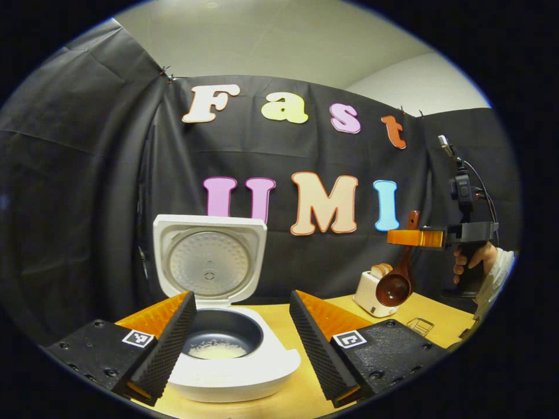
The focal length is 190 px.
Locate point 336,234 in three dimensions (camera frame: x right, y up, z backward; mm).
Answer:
(260, -127, -813)

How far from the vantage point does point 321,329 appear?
87mm

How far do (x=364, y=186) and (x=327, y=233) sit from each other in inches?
12.51

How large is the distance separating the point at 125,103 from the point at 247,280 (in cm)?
83.3

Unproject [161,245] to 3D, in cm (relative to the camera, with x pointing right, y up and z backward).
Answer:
(-23.0, -8.3, -30.6)

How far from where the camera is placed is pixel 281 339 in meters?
0.433

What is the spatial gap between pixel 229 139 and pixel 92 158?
577 millimetres

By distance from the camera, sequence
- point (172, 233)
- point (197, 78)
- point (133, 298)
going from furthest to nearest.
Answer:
1. point (197, 78)
2. point (133, 298)
3. point (172, 233)

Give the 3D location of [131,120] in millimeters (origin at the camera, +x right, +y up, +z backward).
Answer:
(-578, 430, -501)

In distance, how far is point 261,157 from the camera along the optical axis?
0.769 m

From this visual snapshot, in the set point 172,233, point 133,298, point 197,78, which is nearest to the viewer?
point 172,233

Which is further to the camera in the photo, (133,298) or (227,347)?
(133,298)

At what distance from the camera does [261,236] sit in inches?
14.79

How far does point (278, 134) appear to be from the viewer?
0.786 metres

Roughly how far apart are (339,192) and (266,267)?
0.486 metres

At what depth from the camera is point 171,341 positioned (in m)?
0.066

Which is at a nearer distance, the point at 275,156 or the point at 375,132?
the point at 275,156

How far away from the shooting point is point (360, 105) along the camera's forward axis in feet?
2.792

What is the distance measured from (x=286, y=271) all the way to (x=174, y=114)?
3.301 feet

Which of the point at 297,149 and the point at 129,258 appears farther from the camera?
the point at 297,149

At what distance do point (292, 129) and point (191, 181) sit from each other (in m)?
0.529

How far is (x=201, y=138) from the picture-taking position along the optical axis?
74.1 cm

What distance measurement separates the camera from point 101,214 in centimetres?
40.5
